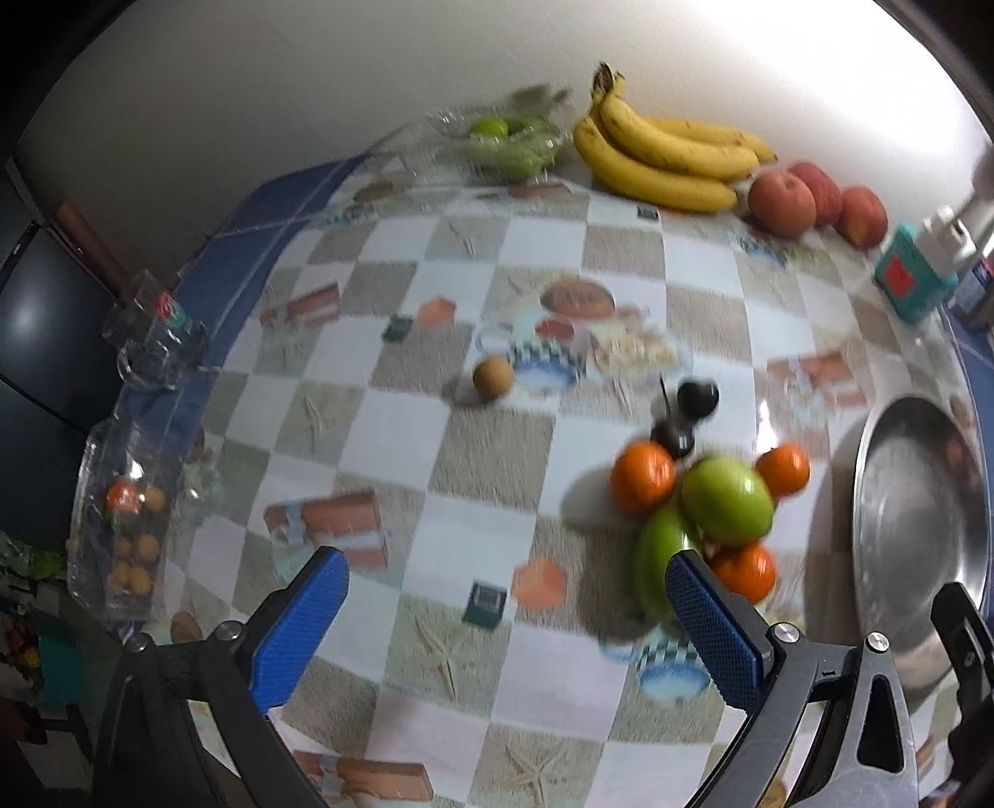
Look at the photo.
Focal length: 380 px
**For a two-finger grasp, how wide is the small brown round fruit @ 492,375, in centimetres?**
2.6cm

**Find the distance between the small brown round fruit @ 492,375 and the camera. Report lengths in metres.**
0.225m

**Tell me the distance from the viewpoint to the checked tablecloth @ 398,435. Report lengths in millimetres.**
242mm

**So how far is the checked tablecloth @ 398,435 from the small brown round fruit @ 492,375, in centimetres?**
7.3cm

